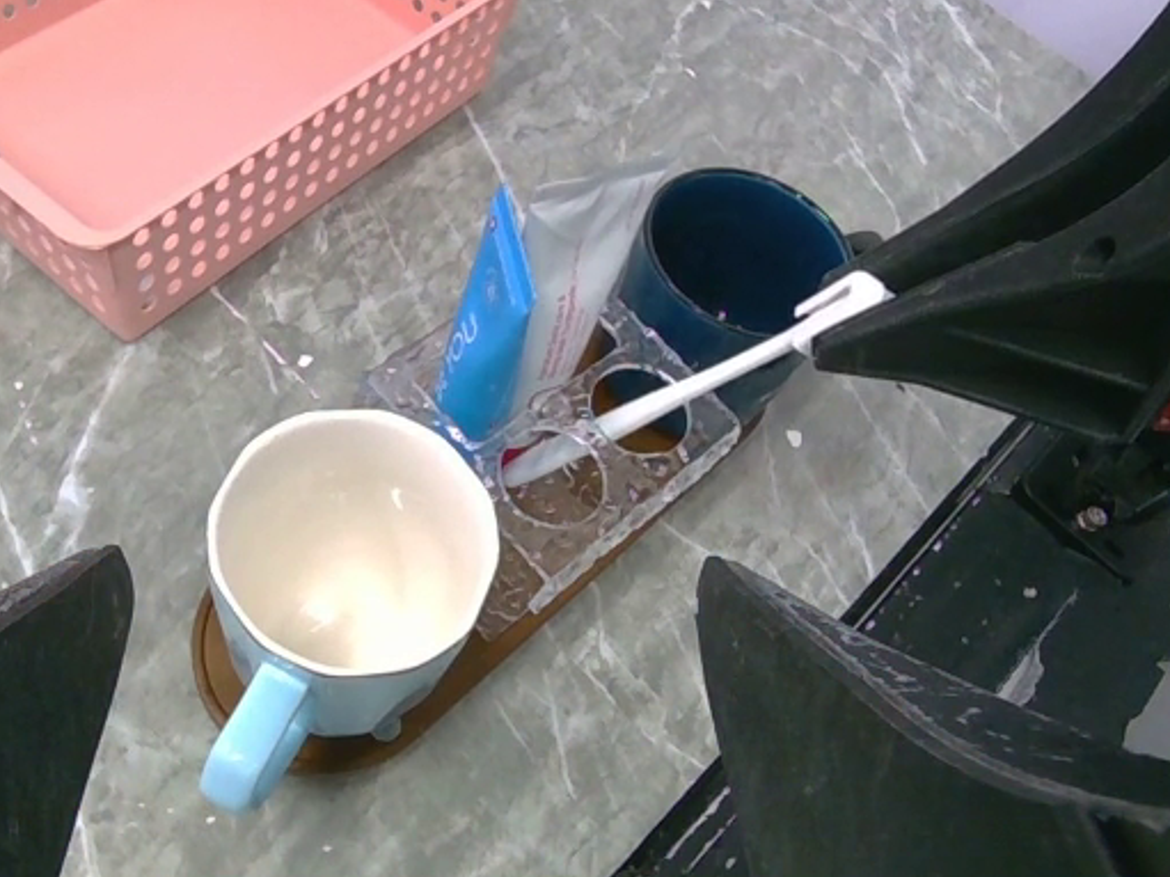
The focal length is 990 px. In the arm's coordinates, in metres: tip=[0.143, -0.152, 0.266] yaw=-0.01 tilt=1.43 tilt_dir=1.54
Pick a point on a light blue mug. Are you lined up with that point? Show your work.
Light blue mug: at (356, 532)
Spot straight below the gripper: (315, 858)
Gap right in the picture ≈ 0.001 m
Gap up in the picture ≈ 0.081 m
Picture right, in the arm's axes = (cos(yaw), sin(yaw)) = (cos(-0.01), sin(-0.01)) = (1.000, -0.010)
Picture up, in the arm's axes = (-sin(yaw), cos(yaw)) = (0.010, 1.000)
Move = gap right × picture right + gap up × picture up = 0.001 × (1.000, -0.010) + 0.081 × (0.010, 1.000) = (0.002, 0.081) m
New position = tip + move = (0.143, -0.152) + (0.002, 0.081) = (0.145, -0.071) m
Length of the move = √(0.002² + 0.081²) = 0.081 m
Lined up (within 0.02 m)? 0.081 ≥ 0.02, so no
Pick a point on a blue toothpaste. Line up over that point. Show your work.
Blue toothpaste: at (497, 303)
Spot straight below the gripper: (315, 858)
Gap right in the picture ≈ 0.036 m
Gap up in the picture ≈ 0.134 m
Picture right, in the arm's axes = (cos(yaw), sin(yaw)) = (cos(-0.01), sin(-0.01)) = (1.000, -0.010)
Picture up, in the arm's axes = (-sin(yaw), cos(yaw)) = (0.010, 1.000)
Move = gap right × picture right + gap up × picture up = 0.036 × (1.000, -0.010) + 0.134 × (0.010, 1.000) = (0.037, 0.134) m
New position = tip + move = (0.143, -0.152) + (0.037, 0.134) = (0.180, -0.018) m
Length of the move = √(0.037² + 0.134²) = 0.139 m
Lined up before the move (within 0.02 m)? 0.139 ≥ 0.02, so no
